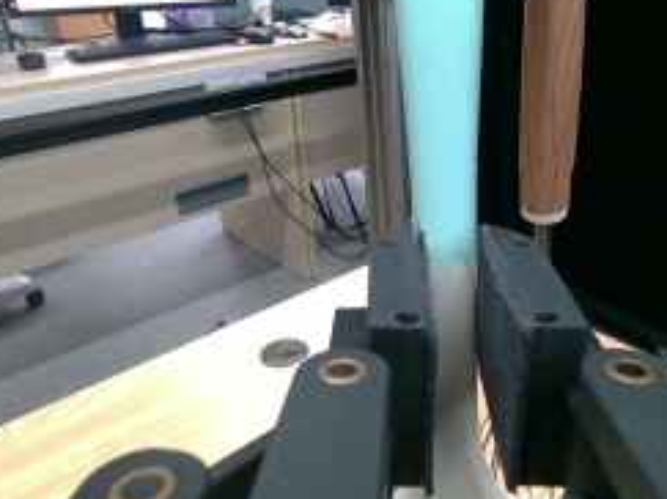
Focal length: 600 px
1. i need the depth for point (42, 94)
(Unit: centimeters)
126.7
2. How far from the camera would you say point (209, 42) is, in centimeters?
167.0
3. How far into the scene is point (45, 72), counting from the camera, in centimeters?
138.3
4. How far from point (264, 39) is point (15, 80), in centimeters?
64.2
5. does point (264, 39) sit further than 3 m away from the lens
no
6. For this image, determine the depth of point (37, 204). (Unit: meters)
1.392
